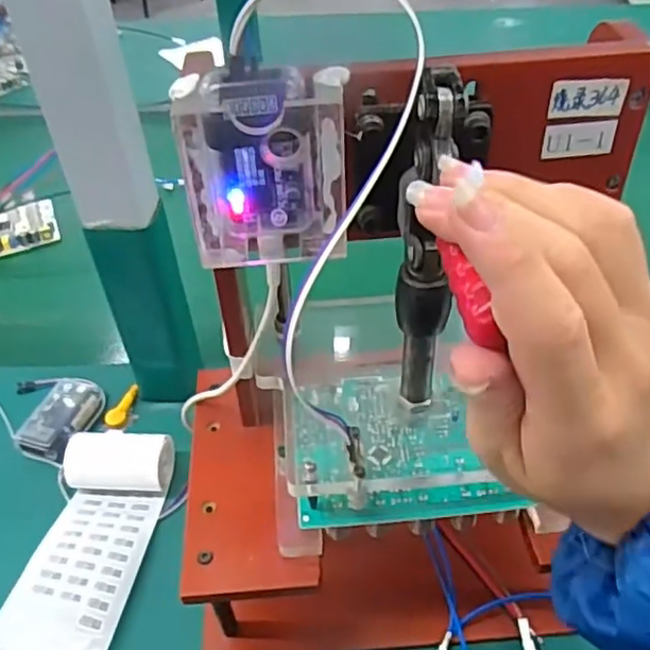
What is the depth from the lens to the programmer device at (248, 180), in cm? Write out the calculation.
Edges: (260, 67), (258, 265)
True span parallel to the image plane ≈ 8.0 cm
Span in the image = √((260 − 258)² + (265 − 67)²) = 198 px
Focal length ≈ 680 px
Distance = focal length × true span ÷ span in the image = 680 × 8.0 ÷ 198 = 27.5 cm
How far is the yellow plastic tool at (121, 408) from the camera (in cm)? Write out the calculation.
Edges: (139, 388), (104, 425)
True span parallel to the image plane ≈ 4.0 cm
Span in the image = √((139 − 104)² + (425 − 388)²) = 51 px
Distance = focal length × true span ÷ span in the image = 680 × 4.0 ÷ 51 = 53.3 cm
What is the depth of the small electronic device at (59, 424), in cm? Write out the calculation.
Edges: (18, 392), (104, 392)
True span parallel to the image plane ≈ 6.7 cm
Span in the image = 104 − 18 = 86 px
Distance = focal length × true span ÷ span in the image = 680 × 6.7 ÷ 86 = 53.0 cm
